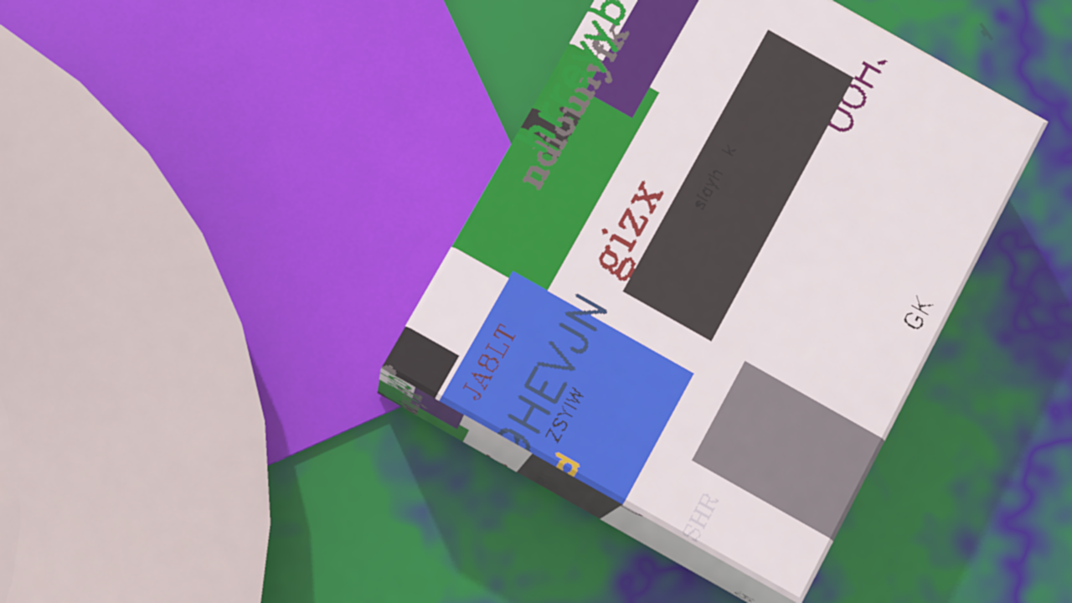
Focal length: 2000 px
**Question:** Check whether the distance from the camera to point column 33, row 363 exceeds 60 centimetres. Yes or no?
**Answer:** No

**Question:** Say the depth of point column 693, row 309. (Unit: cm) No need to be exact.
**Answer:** Maybe 32 centimetres.

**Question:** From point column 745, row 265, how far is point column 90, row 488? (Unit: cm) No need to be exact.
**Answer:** I get 11 centimetres.

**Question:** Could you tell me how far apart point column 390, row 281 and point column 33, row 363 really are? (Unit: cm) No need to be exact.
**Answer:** I get 6 centimetres.

